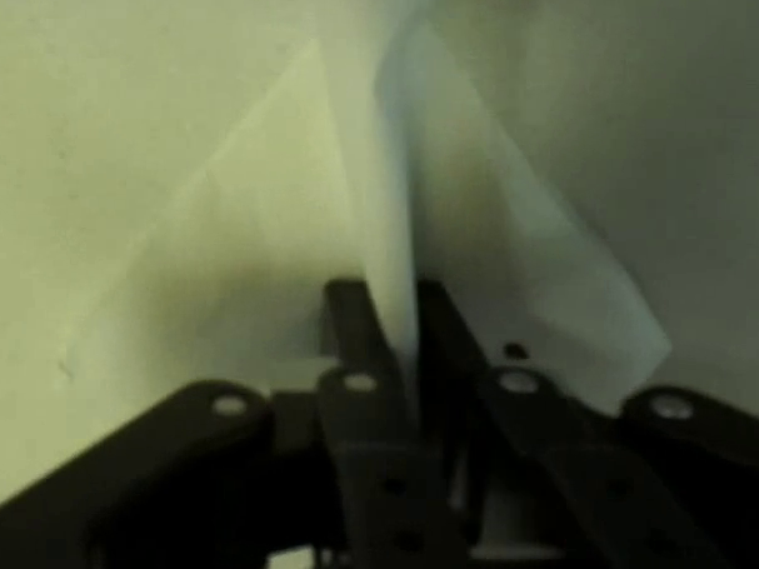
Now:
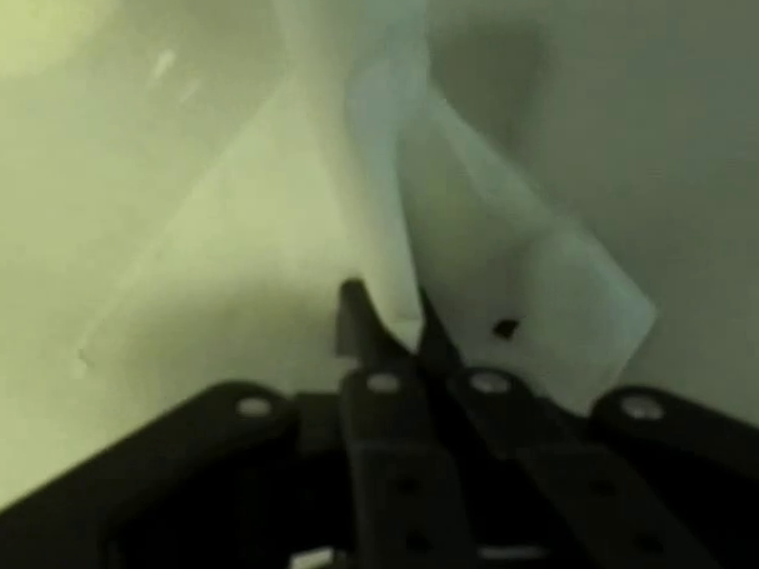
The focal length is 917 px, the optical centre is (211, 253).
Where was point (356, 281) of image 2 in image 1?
moved
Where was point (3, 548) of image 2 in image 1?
on the gripper
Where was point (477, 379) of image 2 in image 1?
on the gripper
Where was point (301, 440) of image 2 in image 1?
on the gripper
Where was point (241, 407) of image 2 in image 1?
on the gripper
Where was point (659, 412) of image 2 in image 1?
on the gripper
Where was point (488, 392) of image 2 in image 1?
on the gripper
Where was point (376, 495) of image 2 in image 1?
on the gripper
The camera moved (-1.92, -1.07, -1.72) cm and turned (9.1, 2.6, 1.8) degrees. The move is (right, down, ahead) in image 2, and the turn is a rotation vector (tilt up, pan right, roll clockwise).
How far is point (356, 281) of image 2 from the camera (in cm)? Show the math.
Match in image 1: it moved, so can't triangulate
Estimated depth ≈ 16.4 cm
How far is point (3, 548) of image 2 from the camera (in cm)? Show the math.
Match in image 1: it moves with the camera, so can't triangulate
Estimated depth ≈ 9.4 cm
